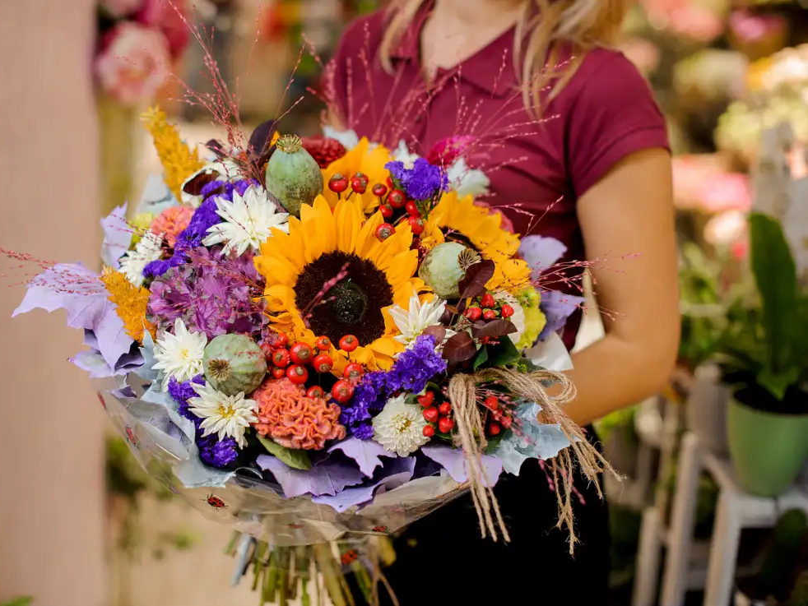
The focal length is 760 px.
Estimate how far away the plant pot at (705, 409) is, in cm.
157.7
